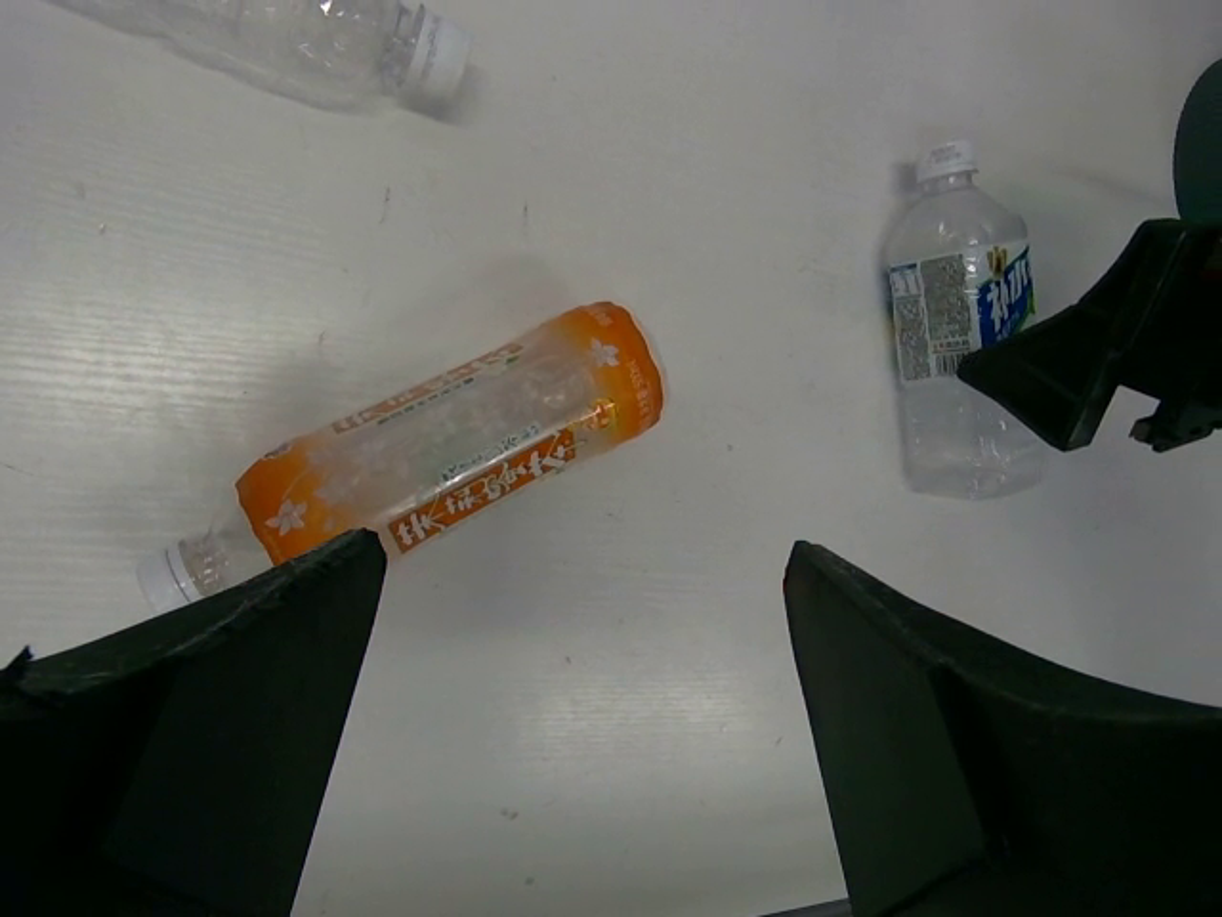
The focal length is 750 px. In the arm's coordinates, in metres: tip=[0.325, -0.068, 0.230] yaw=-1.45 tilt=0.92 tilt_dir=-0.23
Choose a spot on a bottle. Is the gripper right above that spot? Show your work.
Bottle: pixel (413, 463)
Where the gripper would land: (434, 494)
Offset right in the picture ≈ -0.008 m
Offset up in the picture ≈ 0.012 m
Picture right, in the arm's axes = (cos(yaw), sin(yaw)) = (cos(-1.45), sin(-1.45)) = (0.121, -0.993)
Picture up, in the arm's axes = (-sin(yaw), cos(yaw)) = (0.993, 0.121)
Move = offset right × picture right + offset up × picture up = -0.008 × (0.121, -0.993) + 0.012 × (0.993, 0.121) = (0.011, 0.009) m
Goal = tip + move = (0.325, -0.068) + (0.011, 0.009) = (0.336, -0.059) m
Length of the move = √(0.011² + 0.009²) = 0.014 m
Lined up (within 0.02 m)? 0.014 < 0.02, so yes
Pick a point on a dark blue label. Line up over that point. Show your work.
Dark blue label: pixel (1003, 297)
Where the gripper would land: (434, 494)
Offset right in the picture ≈ 0.302 m
Offset up in the picture ≈ 0.097 m
Picture right, in the arm's axes = (cos(yaw), sin(yaw)) = (cos(-1.45), sin(-1.45)) = (0.121, -0.993)
Picture up, in the arm's axes = (-sin(yaw), cos(yaw)) = (0.993, 0.121)
Move = offset right × picture right + offset up × picture up = 0.302 × (0.121, -0.993) + 0.097 × (0.993, 0.121) = (0.133, -0.288) m
Goal = tip + move = (0.325, -0.068) + (0.133, -0.288) = (0.458, -0.356) m
Length of the move = √(0.133² + (-0.288)²) = 0.317 m
Lined up before moving (within 0.02 m)? 0.317 ≥ 0.02, so no
